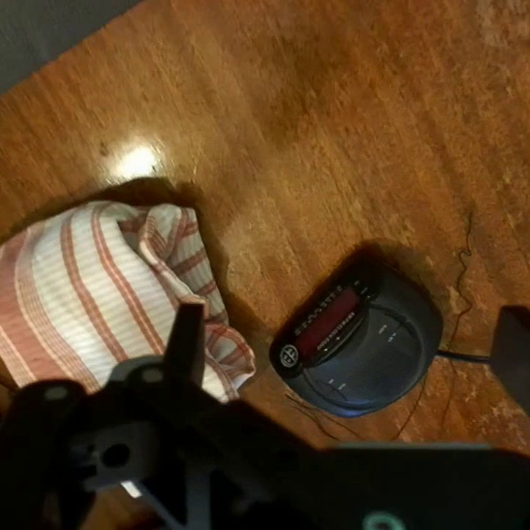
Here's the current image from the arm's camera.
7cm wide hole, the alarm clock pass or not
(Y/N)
N
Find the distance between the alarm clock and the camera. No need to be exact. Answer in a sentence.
The range from the camera to the alarm clock is 43cm.
